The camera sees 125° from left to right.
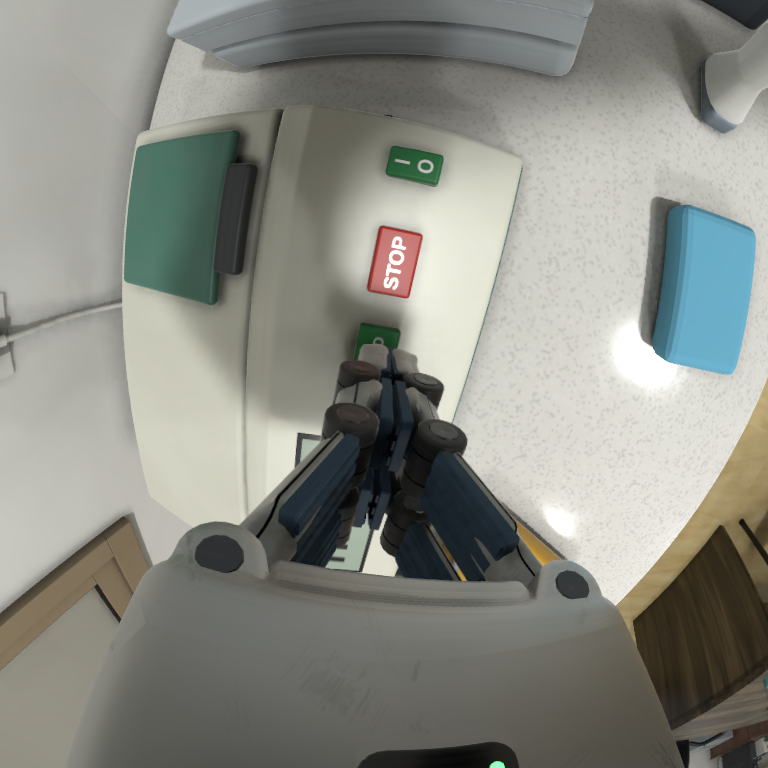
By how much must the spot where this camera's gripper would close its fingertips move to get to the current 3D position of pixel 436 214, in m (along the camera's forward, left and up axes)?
(0.012, -0.028, 0.096)

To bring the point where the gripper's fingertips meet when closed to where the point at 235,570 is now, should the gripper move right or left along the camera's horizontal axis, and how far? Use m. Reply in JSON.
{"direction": "left", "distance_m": 0.019}

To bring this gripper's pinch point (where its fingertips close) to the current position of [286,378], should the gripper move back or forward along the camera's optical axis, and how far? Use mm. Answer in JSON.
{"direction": "forward", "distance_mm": 42}

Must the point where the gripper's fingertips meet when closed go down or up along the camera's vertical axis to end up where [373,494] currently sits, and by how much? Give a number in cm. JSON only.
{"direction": "down", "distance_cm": 2.7}

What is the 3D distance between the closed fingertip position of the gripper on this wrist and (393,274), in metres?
0.069

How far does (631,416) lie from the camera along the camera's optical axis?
209mm

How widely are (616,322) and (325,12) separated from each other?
263mm

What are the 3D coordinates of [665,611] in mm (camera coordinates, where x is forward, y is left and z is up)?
(1070, -1373, -1110)

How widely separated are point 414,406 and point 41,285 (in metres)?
0.379

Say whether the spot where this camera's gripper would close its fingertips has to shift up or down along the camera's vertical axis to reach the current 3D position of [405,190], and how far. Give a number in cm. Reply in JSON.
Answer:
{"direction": "up", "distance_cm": 10.6}

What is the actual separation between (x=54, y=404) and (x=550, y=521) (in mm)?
513

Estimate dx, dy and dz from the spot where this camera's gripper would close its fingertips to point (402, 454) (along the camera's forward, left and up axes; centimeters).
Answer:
(-4.5, -0.8, -0.9)

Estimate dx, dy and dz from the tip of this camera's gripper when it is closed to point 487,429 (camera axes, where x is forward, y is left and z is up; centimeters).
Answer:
(10.1, -7.8, -2.1)

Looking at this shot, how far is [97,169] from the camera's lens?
0.229m

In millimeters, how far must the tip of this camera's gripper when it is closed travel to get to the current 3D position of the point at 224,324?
109

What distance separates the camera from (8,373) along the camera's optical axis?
203 mm

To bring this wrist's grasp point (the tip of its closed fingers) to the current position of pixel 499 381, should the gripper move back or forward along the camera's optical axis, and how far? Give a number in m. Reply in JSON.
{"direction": "forward", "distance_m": 0.086}

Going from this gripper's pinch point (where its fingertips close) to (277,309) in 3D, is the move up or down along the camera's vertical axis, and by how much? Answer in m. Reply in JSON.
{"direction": "up", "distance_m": 0.051}

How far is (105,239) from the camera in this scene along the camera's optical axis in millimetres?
278

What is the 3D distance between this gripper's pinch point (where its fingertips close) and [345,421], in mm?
60
